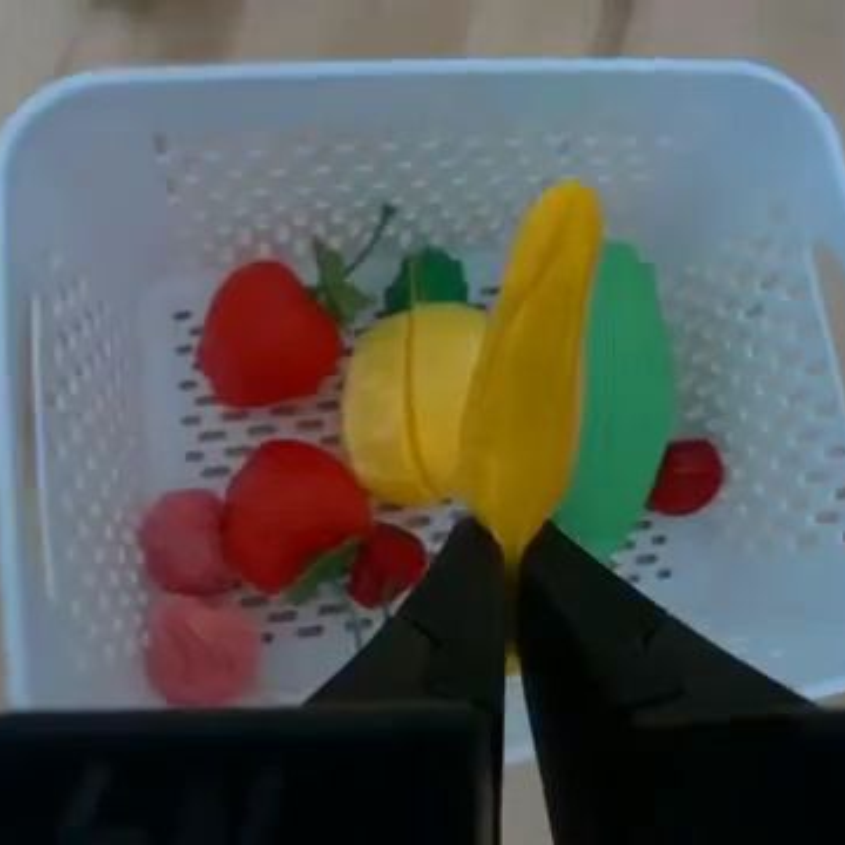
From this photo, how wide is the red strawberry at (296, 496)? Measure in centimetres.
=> about 4.1cm
